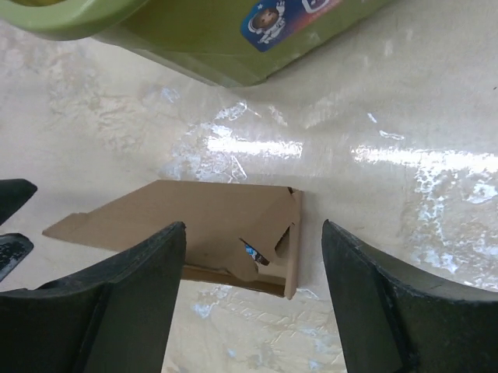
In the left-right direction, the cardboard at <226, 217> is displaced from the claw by 1.7 cm left.
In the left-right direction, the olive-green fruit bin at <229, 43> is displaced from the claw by 1.3 cm left.
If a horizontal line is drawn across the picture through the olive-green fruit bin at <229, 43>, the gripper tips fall below it.
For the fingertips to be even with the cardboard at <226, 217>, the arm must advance 2.8 cm.
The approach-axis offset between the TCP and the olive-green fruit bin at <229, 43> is 8.8 cm.
